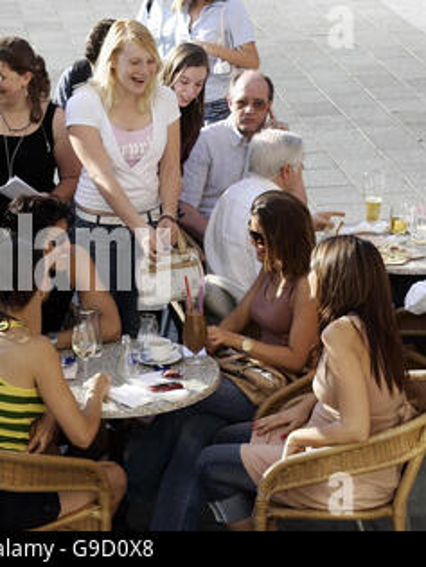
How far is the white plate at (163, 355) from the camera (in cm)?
444.1
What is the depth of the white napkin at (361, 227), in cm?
602.7
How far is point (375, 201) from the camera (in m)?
6.043
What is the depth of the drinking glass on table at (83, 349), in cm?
428.5
